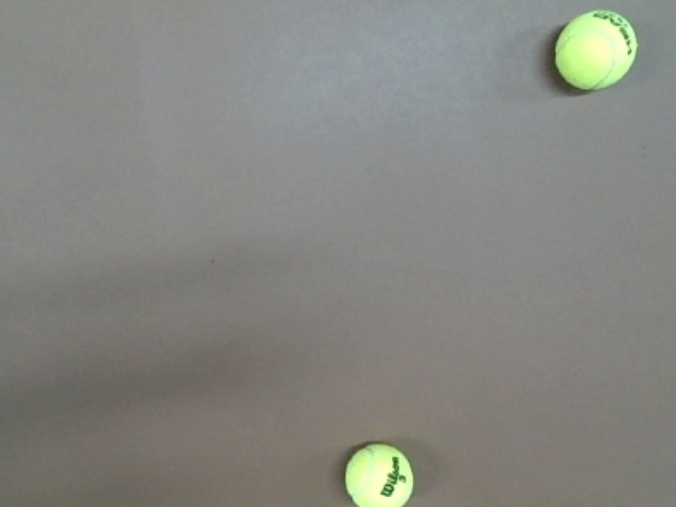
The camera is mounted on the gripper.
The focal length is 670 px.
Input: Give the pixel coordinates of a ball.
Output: x=381, y=480
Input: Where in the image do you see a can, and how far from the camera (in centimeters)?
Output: I can't find the can in this picture.
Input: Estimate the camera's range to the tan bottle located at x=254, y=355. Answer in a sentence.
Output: I don't see any tan bottle in this image.
